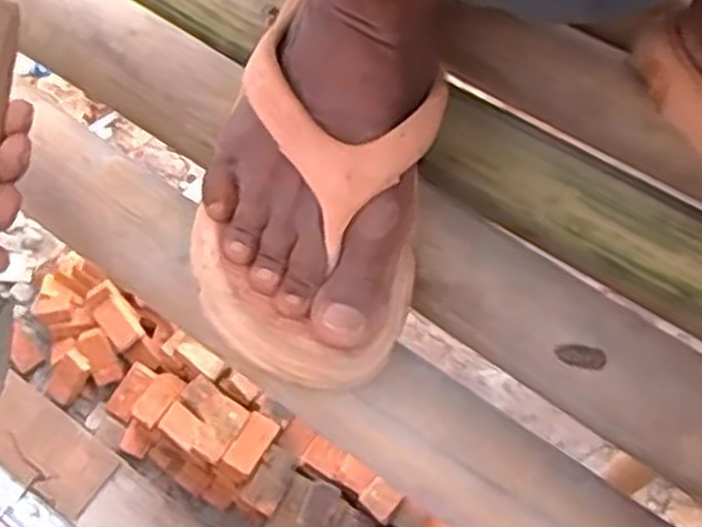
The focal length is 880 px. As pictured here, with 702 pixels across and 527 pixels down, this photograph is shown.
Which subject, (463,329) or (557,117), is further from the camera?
(557,117)

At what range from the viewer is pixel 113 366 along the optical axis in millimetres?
2366

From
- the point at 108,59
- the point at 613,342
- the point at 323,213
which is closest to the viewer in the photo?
the point at 323,213

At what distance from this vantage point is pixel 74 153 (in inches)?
18.34

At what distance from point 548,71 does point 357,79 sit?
0.157 metres

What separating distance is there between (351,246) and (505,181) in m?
0.122

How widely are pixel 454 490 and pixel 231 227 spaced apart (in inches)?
6.24

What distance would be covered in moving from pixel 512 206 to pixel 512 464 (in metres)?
0.144

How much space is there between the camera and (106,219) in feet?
1.502

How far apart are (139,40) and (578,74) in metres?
0.254

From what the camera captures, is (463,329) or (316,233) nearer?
(316,233)

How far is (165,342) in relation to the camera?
234.8 centimetres

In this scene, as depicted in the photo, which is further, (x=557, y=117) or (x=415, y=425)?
(x=557, y=117)

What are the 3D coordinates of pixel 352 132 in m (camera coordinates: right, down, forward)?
(0.000, -0.062, 0.409)

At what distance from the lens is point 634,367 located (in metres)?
0.448

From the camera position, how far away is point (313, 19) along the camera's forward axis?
43.5 cm

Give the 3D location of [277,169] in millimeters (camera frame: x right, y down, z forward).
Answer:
(-36, -46, 423)

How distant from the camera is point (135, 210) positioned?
455 mm

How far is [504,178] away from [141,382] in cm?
199.6

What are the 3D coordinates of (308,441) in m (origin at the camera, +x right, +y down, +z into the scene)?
(-0.111, 0.436, 2.199)

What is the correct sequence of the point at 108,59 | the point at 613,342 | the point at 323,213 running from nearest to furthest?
the point at 323,213, the point at 613,342, the point at 108,59

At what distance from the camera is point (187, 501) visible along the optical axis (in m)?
2.394

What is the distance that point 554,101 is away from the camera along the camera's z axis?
521 millimetres
